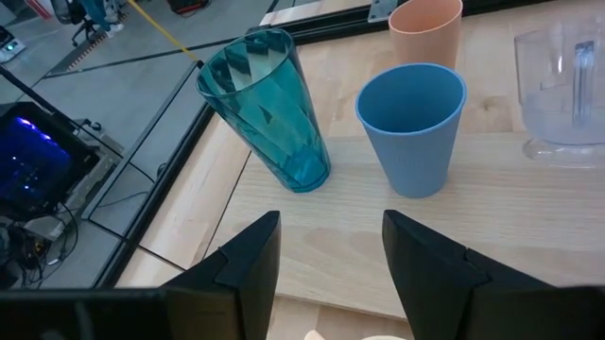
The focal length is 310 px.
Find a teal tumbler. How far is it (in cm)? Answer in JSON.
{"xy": [282, 136], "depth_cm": 27.5}
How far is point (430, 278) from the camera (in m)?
0.074
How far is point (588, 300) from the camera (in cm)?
3.7
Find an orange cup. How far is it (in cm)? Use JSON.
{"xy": [425, 20], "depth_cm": 37.2}
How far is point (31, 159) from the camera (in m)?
1.764
